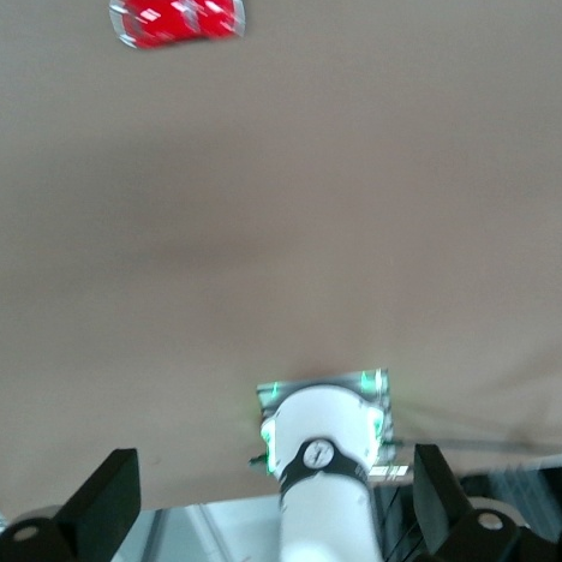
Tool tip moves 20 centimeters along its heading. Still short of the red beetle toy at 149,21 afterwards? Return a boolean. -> True
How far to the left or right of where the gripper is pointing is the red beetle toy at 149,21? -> Left by 13.8 centimeters.
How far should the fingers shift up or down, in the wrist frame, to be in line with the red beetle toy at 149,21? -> Up by 27.7 centimeters.
